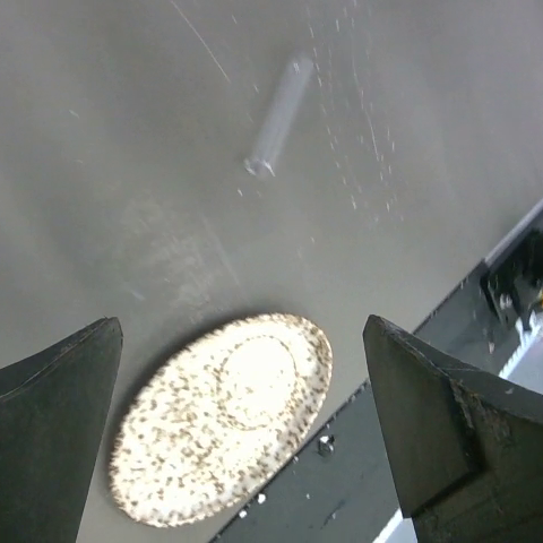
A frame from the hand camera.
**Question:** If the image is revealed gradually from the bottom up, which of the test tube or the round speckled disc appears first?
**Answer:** the round speckled disc

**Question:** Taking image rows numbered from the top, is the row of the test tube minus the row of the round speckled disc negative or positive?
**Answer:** negative

